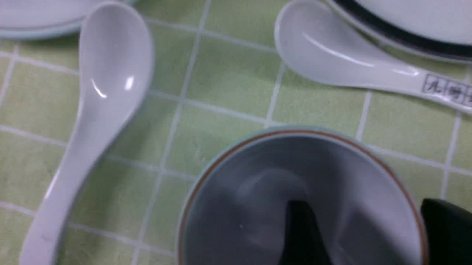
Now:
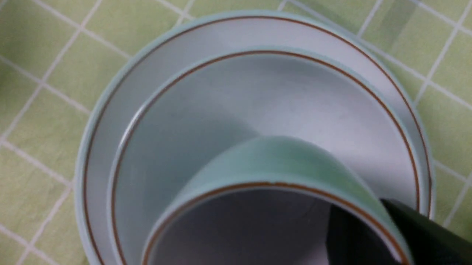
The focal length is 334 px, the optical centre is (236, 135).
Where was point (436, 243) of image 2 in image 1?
on the gripper
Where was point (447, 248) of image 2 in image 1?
on the gripper
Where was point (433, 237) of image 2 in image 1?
on the gripper
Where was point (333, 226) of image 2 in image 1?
on the gripper
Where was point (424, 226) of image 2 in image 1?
on the gripper
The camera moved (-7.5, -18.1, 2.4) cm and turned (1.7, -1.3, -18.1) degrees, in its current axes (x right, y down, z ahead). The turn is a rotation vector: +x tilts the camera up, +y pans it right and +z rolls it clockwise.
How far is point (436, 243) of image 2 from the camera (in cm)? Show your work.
Match in image 1: it moves with the camera, so can't triangulate
Depth by eye ≈ 9.1 cm
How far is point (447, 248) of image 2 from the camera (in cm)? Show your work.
Match in image 1: it moves with the camera, so can't triangulate
Depth by eye ≈ 8.7 cm
